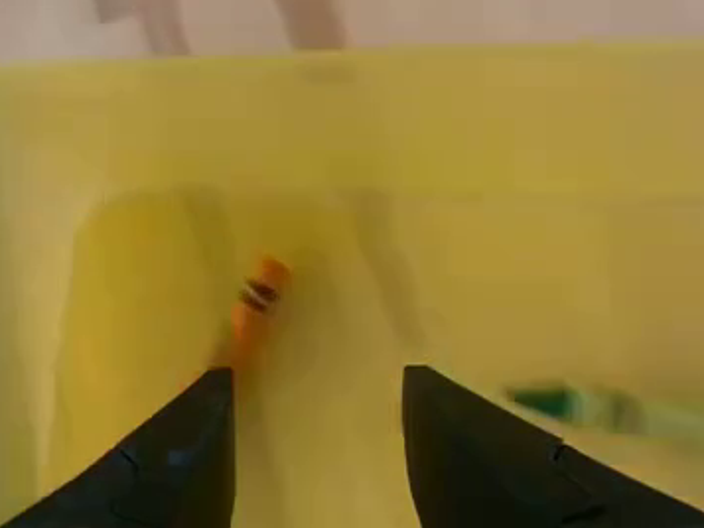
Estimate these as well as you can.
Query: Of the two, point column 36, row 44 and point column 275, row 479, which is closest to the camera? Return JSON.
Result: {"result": "point column 275, row 479"}
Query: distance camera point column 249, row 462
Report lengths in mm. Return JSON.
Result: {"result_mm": 156}
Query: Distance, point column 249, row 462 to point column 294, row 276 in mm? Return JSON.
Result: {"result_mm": 48}
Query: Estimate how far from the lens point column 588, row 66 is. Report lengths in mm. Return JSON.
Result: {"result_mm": 160}
